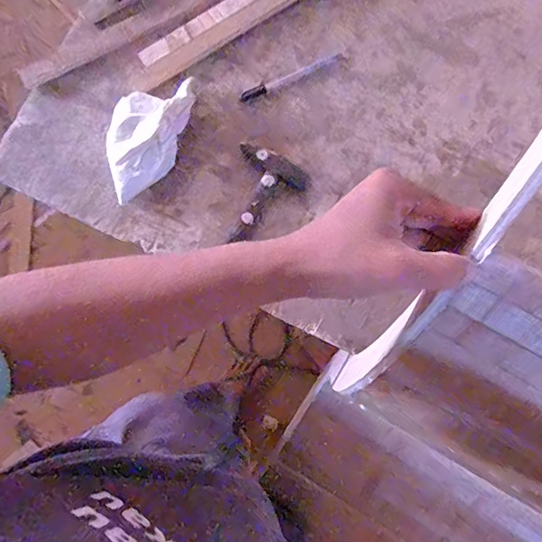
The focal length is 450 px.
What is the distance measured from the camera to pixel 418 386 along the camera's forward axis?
1.306 ft

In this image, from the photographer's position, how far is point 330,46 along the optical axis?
2.107 feet

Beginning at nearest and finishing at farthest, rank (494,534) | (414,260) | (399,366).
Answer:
1. (414,260)
2. (399,366)
3. (494,534)

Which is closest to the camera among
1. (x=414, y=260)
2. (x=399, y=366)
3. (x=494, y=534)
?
(x=414, y=260)

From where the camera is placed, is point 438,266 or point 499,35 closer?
point 438,266

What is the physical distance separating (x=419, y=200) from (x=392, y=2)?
1.596ft

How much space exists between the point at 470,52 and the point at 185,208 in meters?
0.453

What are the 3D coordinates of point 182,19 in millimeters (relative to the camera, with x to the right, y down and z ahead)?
(-125, -357, 642)

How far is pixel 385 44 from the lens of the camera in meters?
0.643

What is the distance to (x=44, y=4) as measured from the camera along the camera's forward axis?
175.9 centimetres

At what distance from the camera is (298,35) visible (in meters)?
0.644

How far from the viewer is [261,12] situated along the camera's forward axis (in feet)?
2.124

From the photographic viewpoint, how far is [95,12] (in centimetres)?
64.5

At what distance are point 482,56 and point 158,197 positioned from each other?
48.7cm

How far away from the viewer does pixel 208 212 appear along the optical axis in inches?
23.31

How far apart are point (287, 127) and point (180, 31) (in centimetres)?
20.7

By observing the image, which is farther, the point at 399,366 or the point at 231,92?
the point at 231,92

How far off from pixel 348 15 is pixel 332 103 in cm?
13.9

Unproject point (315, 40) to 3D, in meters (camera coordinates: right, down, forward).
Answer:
(0.063, -0.327, 0.644)

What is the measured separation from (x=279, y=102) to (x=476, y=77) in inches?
10.75

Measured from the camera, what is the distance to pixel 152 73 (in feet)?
2.078

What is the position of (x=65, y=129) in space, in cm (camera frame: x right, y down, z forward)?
(-28.4, -19.5, 62.6)

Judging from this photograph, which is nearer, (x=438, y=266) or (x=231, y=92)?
(x=438, y=266)
